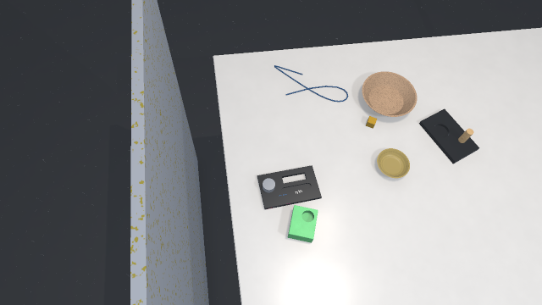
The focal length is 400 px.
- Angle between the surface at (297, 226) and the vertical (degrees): 90 degrees
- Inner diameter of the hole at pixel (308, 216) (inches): 1.1 inches
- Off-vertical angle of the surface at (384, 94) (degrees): 90 degrees
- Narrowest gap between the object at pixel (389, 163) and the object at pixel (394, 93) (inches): 3.4 inches
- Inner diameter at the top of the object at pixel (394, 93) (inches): 5.5 inches
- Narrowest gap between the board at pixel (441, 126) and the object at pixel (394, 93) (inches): 1.5 inches
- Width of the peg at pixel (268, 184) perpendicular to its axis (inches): 1.2 inches
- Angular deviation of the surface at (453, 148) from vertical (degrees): 90 degrees
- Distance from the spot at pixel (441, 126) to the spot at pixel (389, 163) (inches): 7.7 inches
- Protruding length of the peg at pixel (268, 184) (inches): 0.7 inches
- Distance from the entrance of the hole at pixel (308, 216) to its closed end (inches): 0.6 inches
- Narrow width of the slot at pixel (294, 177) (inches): 0.7 inches
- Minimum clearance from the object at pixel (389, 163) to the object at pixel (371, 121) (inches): 2.8 inches
